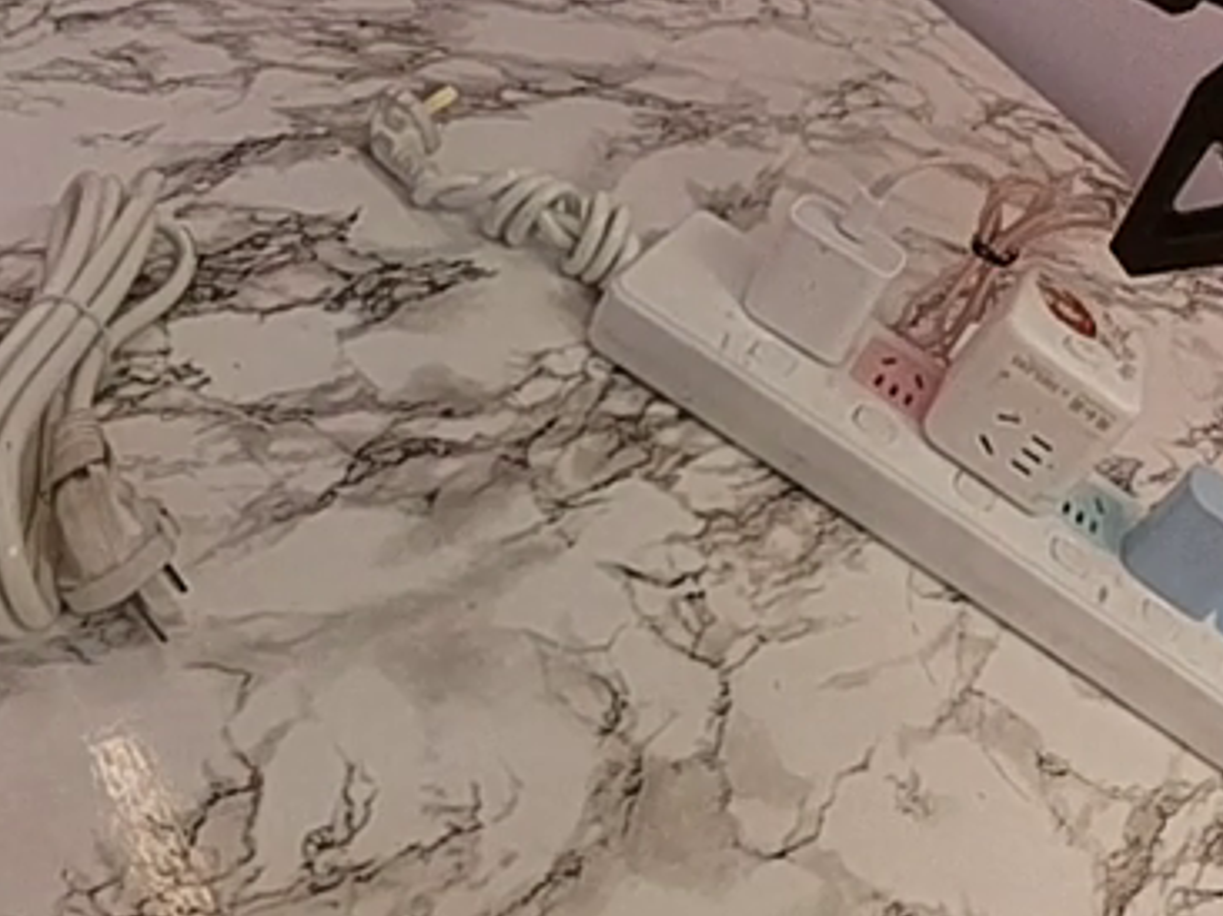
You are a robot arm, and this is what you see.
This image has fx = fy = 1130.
I need the white strip at (x=145, y=820) at the white adapter at (x=1037, y=402). Do I move it left or right in the picture?
Right.
In image coordinates, must the white adapter at (x=1037, y=402) move up or down to reach the white strip at (x=145, y=820)?
Down.
Is the white adapter at (x=1037, y=402) too big across to fit between gripper fingers set to 10 cm? (Y/N)
N.
i need to know: does the white adapter at (x=1037, y=402) go farther from the camera or closer to the camera when it's moved to the white strip at (x=145, y=820)?
Closer.
